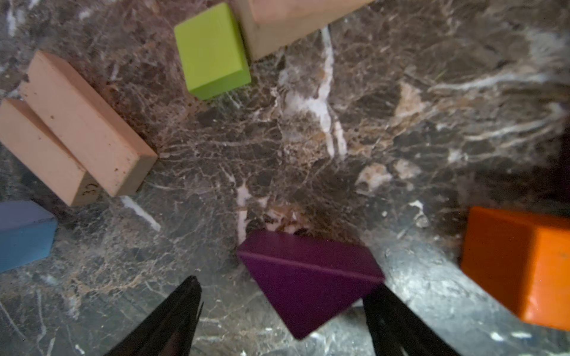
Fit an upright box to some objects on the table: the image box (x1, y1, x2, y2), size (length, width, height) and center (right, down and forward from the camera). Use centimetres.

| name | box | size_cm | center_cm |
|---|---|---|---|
| green cube | [174, 3, 251, 100] | [3.2, 3.0, 1.6] | [-3.3, -5.6, 9.8] |

